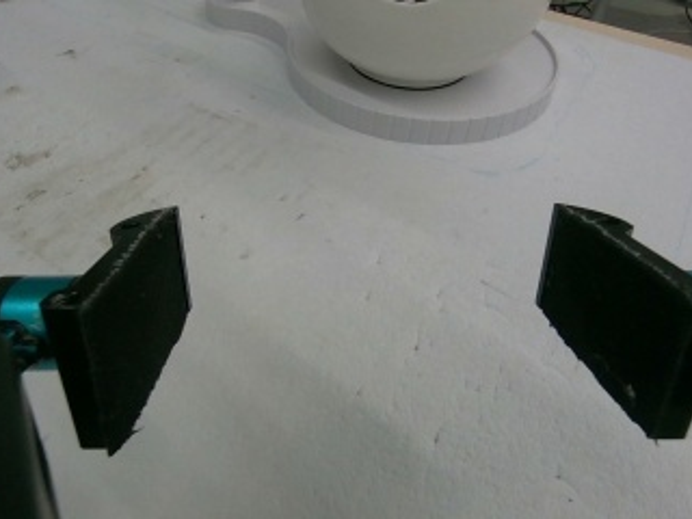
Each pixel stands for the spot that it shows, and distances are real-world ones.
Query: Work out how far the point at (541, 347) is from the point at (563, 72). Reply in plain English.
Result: approx 22 cm
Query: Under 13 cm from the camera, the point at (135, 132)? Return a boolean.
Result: false
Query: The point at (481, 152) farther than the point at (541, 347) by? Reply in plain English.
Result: Just about 7 cm.
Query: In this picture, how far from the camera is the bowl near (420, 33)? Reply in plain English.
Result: Approximately 22 cm.
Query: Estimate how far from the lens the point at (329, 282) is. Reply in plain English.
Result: Its depth is about 19 cm.
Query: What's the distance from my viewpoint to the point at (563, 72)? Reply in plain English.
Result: About 31 cm.
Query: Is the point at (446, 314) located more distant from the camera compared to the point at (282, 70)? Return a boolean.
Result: false
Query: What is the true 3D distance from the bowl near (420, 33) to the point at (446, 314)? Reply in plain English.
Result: 13 cm or so.
